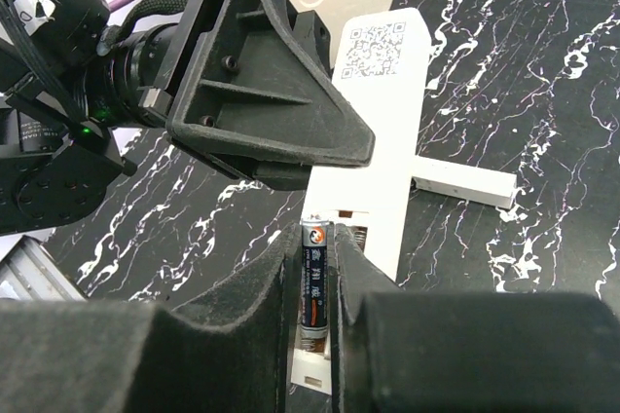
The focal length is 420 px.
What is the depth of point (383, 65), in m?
0.17
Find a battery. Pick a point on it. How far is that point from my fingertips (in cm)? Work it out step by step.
Where the fingertips would meet: at (313, 233), depth ≈ 14.9 cm
Battery: at (312, 227), depth ≈ 14.0 cm
Forward = object depth − fingertip depth = 14.0 − 14.9 = -0.9 cm
Right of the fingertips ≈ 0.0 cm
Down from the fingertips ≈ -0.3 cm
Straight-line distance = √(forward² + right² + down²) = √((-0.9)² + 0.0² + (-0.3)²) = 0.9 cm
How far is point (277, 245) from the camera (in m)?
0.12
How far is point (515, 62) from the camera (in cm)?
50.4
